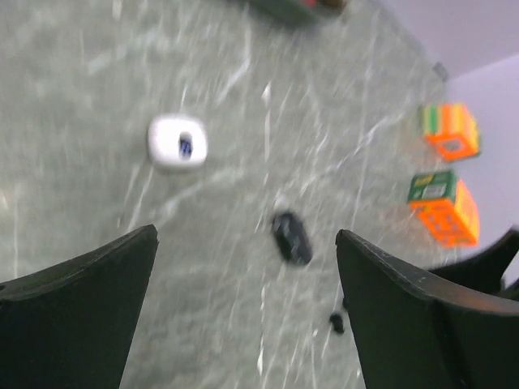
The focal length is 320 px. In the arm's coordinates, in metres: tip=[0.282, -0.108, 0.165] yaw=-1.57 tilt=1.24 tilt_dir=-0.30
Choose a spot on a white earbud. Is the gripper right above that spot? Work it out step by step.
White earbud: at (177, 138)
Spot straight below the gripper: (133, 251)
Error right in the image ≈ 0.017 m
Error up in the image ≈ 0.096 m
Image right, in the arm's axes = (cos(yaw), sin(yaw)) = (cos(-1.57), sin(-1.57)) = (0.001, -1.000)
Image up, in the arm's axes = (-sin(yaw), cos(yaw)) = (1.000, 0.001)
Move = error right × image right + error up × image up = 0.017 × (0.001, -1.000) + 0.096 × (1.000, 0.001) = (0.096, -0.017) m
New position = tip + move = (0.282, -0.108) + (0.096, -0.017) = (0.378, -0.125) m
Length of the move = √(0.096² + (-0.017)²) = 0.097 m
Lined up (within 0.02 m)? 0.097 ≥ 0.02, so no
